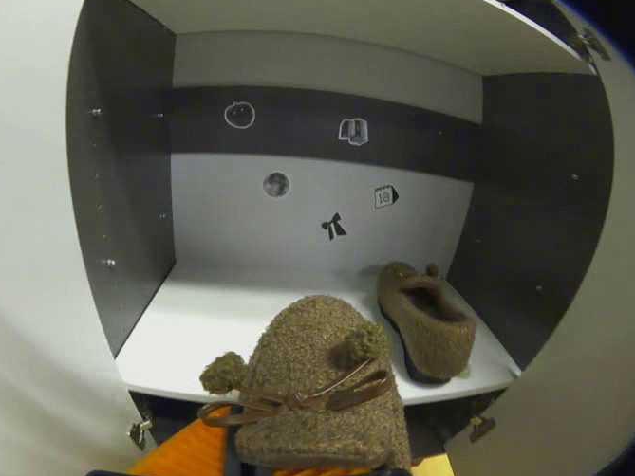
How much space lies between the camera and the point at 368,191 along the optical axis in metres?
0.469

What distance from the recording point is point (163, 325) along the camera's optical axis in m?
0.296

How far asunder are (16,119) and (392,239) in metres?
0.510

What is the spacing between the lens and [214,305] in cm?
35.5

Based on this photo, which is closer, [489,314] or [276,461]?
[276,461]

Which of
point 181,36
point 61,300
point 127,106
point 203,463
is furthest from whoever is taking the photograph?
point 181,36

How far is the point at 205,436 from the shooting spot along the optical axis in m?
0.092

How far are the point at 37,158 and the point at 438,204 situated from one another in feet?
1.719

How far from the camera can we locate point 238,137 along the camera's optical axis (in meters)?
0.406

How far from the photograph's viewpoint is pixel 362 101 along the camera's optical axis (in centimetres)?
40.6

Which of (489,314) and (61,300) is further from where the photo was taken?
(489,314)

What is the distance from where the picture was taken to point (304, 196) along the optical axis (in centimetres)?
46.0

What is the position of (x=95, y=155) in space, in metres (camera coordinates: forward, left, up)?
(0.188, 0.172, 0.082)

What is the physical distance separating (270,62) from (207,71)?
9.0 cm

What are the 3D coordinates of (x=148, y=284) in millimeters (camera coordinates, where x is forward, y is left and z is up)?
(335, 211, -66)

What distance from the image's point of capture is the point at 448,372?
0.259 meters

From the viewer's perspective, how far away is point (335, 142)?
0.430m

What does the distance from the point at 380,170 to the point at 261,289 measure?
0.891ft

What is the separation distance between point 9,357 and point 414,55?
1.937 ft

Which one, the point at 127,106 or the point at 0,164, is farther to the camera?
the point at 127,106

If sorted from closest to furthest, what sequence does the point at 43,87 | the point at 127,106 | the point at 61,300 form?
the point at 43,87
the point at 61,300
the point at 127,106

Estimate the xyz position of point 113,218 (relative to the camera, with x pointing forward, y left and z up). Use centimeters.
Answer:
(23.5, 18.7, 2.5)

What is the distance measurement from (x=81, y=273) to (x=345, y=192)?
38.1 centimetres
